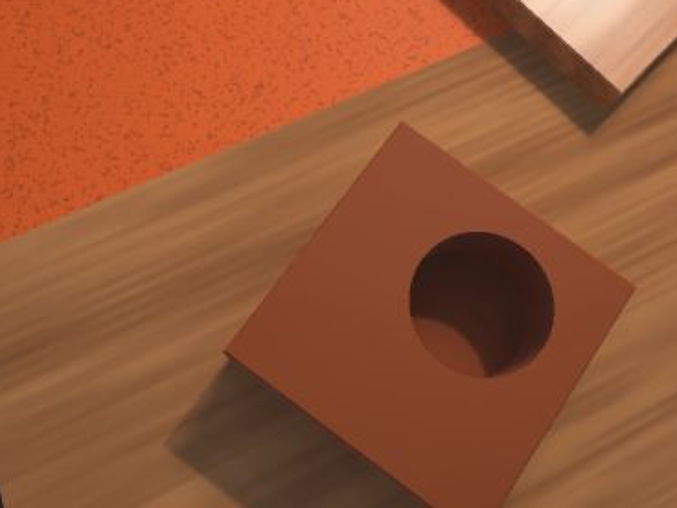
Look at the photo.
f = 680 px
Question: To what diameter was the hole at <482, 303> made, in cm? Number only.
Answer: 3.0

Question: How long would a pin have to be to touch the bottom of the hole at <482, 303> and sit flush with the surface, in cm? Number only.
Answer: 1.7

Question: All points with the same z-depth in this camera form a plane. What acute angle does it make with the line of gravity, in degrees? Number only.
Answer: 76

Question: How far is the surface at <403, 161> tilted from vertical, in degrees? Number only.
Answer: 90

